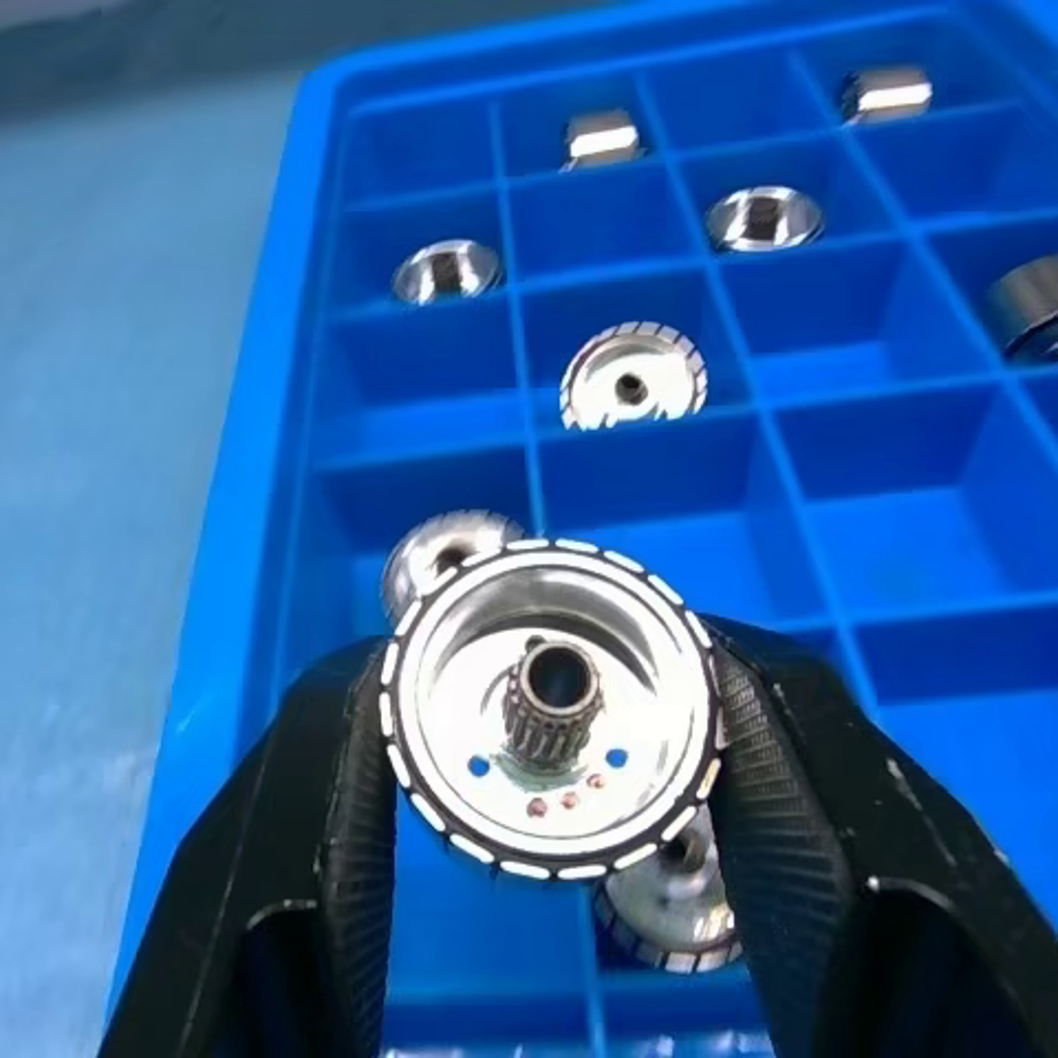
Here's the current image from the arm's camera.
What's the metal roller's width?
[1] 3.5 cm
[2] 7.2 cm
[1] 3.5 cm
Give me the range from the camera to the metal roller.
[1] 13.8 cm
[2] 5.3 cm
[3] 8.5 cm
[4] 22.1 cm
[3] 8.5 cm
